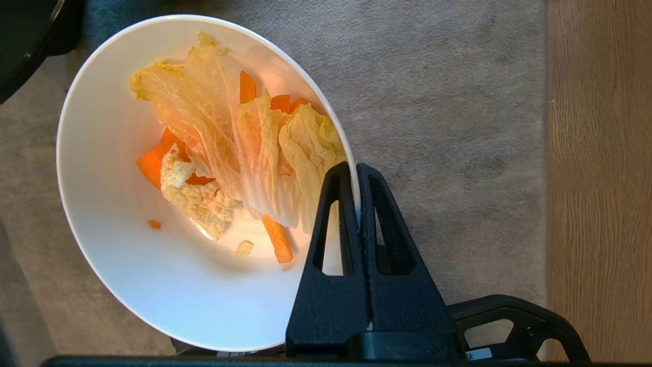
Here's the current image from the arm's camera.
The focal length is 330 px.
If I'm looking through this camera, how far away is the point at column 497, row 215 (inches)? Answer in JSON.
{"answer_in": 28.0}
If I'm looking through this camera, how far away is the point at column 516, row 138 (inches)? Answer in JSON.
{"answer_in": 26.1}
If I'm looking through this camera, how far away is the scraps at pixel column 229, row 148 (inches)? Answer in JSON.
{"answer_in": 5.3}
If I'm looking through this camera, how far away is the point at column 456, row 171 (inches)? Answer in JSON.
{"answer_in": 27.7}
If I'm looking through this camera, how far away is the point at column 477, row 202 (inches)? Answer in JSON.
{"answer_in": 28.0}
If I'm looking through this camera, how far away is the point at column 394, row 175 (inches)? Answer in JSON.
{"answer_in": 28.7}
